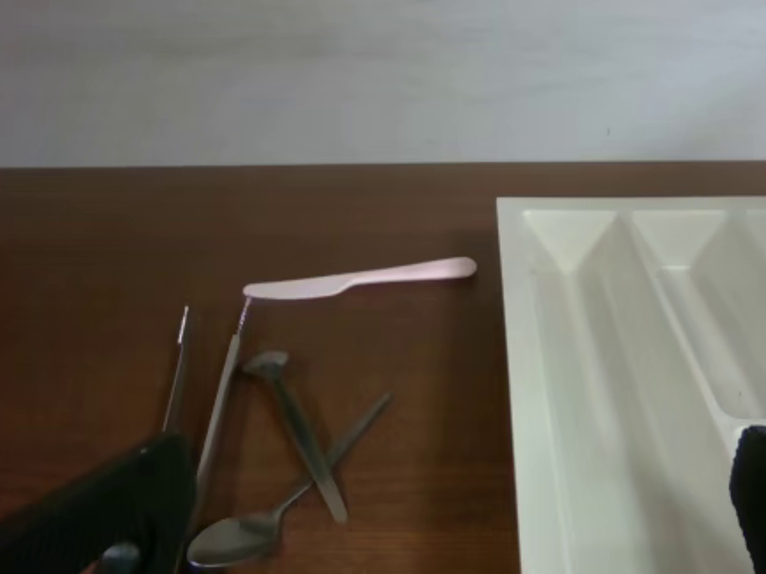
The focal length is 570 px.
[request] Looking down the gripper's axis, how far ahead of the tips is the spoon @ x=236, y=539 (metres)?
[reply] Approximately 0.105 metres.
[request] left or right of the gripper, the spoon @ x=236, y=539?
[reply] Going by the photo, left.
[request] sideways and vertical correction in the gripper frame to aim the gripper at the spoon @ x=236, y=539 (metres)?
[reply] Go 0.105 metres to the left and 0.157 metres down.
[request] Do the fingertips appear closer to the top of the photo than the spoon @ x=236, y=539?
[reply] Yes.
